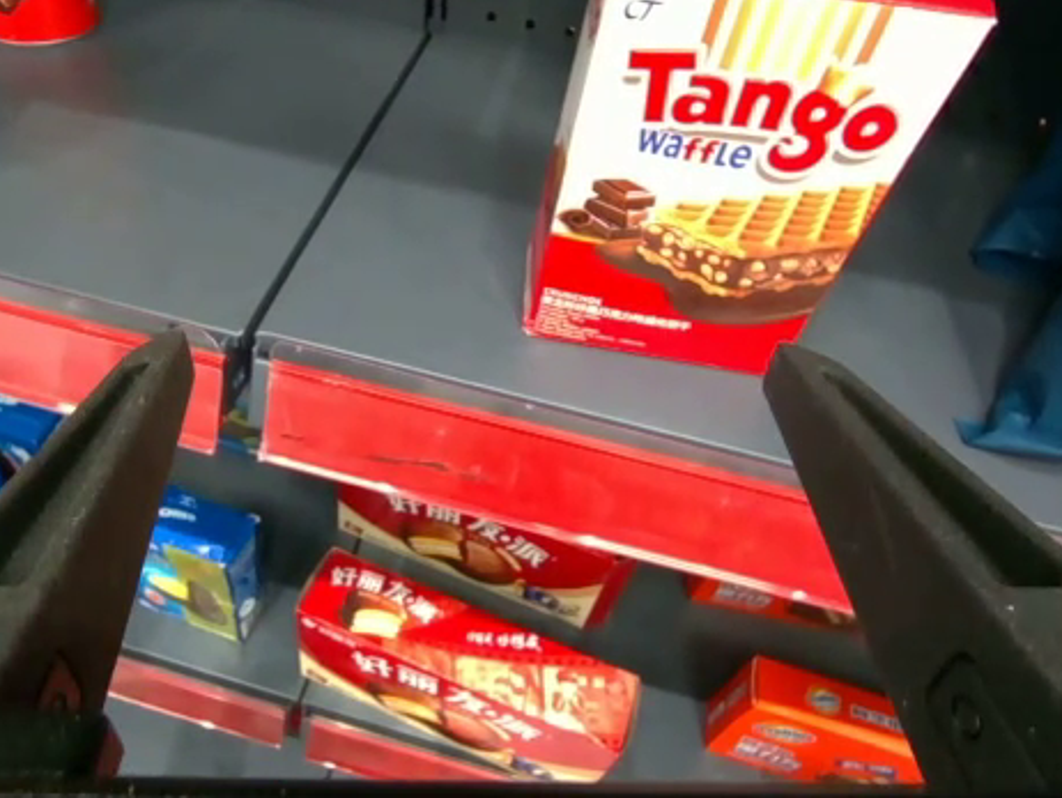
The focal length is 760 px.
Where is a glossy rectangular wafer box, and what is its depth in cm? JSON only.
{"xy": [493, 686], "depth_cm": 50.8}
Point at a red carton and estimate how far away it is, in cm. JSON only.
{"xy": [564, 578], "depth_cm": 61.3}
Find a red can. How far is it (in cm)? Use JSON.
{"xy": [33, 5], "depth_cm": 42.1}
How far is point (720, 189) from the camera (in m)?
0.242
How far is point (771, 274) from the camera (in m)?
0.262
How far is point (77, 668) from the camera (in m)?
0.079
